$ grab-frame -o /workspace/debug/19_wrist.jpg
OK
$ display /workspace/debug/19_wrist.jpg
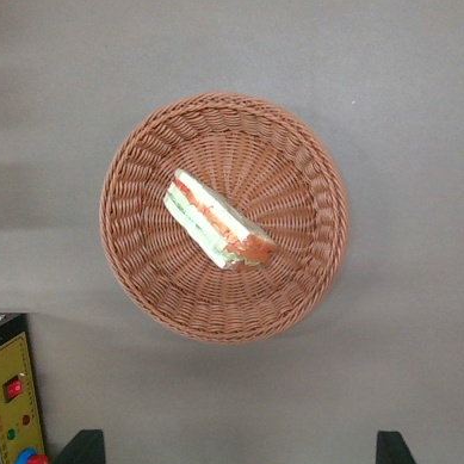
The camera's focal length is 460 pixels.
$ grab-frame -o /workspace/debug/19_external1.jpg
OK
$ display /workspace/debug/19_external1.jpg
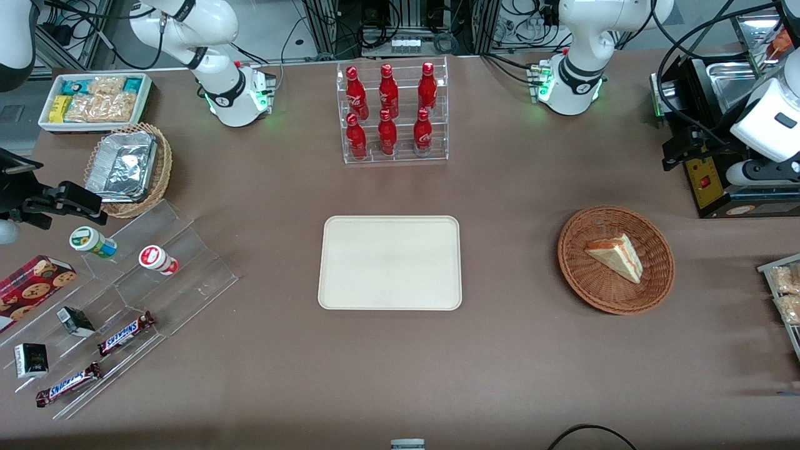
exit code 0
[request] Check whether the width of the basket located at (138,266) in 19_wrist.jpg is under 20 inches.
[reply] yes
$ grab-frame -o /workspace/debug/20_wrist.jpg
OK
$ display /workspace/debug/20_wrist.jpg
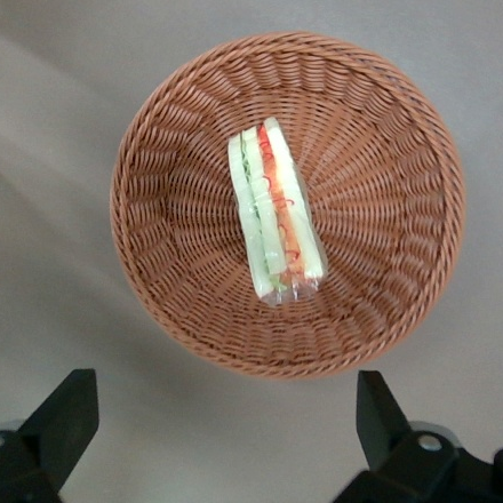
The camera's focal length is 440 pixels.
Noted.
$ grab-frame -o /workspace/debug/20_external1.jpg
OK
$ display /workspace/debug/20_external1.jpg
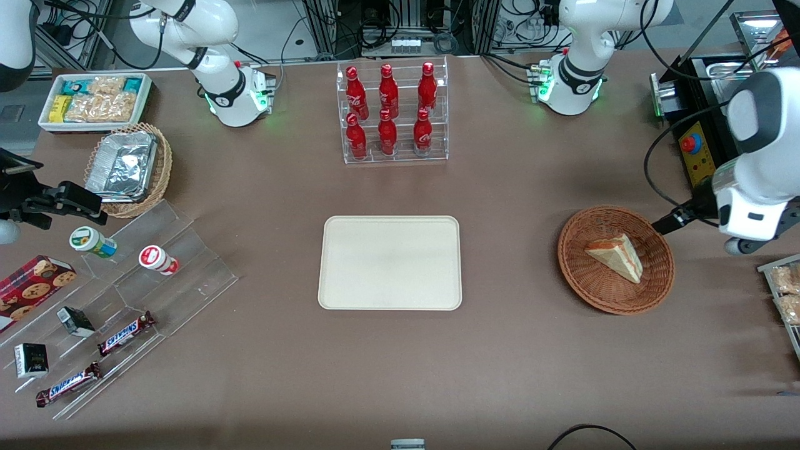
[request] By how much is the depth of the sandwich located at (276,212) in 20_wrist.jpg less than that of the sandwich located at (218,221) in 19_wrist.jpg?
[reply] 7 inches
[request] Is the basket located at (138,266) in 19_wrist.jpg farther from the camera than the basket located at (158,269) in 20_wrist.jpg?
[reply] yes
